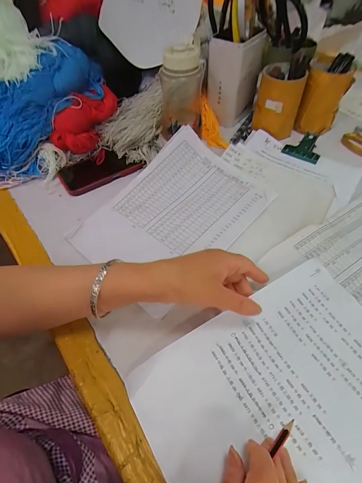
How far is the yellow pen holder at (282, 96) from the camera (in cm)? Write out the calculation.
Opposite edges: (287, 63), (267, 132)
Physical span ≈ 14.6 cm
Span in the image = √((287 - 267)² + (132 - 63)²) = 72 px
Focal length ≈ 280 px
Distance from the camera = focal length × physical span / span in the image = 280 × 14.6 / 72 = 56.8 cm
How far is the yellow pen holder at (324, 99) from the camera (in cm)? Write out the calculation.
Opposite edges: (339, 53), (317, 135)
Physical span ≈ 17.3 cm
Span in the image = √((339 - 317)² + (135 - 53)²) = 85 px
Distance from the camera = focal length × physical span / span in the image = 280 × 17.3 / 85 = 57.0 cm
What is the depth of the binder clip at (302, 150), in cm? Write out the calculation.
Opposite edges: (283, 153), (317, 153)
Physical span ≈ 6.7 cm
Span in the image = 317 - 283 = 34 px
Distance from the camera = focal length × physical span / span in the image = 280 × 6.7 / 34 = 55.2 cm
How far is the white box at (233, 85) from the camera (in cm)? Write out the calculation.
Opposite edges: (264, 30), (221, 126)
Physical span ≈ 22.4 cm
Span in the image = √((264 - 221)² + (126 - 30)²) = 105 px
Distance from the camera = focal length × physical span / span in the image = 280 × 22.4 / 105 = 59.7 cm
